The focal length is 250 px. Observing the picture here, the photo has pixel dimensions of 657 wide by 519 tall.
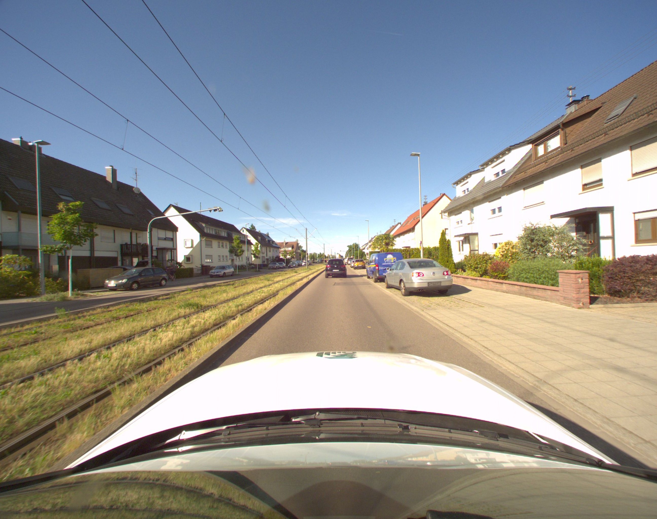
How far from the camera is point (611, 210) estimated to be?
422 inches

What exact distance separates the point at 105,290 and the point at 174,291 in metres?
5.62

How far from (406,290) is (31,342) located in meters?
10.1

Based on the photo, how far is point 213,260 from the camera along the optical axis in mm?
45337

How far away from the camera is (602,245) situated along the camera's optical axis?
10.8 metres

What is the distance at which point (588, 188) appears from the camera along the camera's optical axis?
468 inches

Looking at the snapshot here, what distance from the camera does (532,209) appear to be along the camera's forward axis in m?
15.0

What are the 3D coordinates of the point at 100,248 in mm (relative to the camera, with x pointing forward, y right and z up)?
(23776, -22512, 904)

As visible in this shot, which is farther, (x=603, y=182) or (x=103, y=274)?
(x=103, y=274)

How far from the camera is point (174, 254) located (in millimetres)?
34424

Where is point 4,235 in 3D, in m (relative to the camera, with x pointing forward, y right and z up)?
(16.97, -22.68, 1.54)

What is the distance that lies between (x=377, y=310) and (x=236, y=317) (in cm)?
401

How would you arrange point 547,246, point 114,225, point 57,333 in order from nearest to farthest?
point 57,333 < point 547,246 < point 114,225

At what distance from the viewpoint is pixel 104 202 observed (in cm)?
2576

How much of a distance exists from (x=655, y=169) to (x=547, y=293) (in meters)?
7.54

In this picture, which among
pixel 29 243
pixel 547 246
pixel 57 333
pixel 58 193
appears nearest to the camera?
pixel 57 333

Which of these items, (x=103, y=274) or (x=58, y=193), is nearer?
(x=103, y=274)

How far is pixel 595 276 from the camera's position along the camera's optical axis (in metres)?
7.65

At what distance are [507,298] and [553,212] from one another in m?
9.61

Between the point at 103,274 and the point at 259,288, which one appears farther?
the point at 103,274

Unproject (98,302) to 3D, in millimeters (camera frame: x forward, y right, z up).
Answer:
(11014, -10524, -1960)

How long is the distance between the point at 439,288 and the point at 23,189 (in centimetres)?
2909

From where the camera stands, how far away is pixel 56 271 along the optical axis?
19926mm
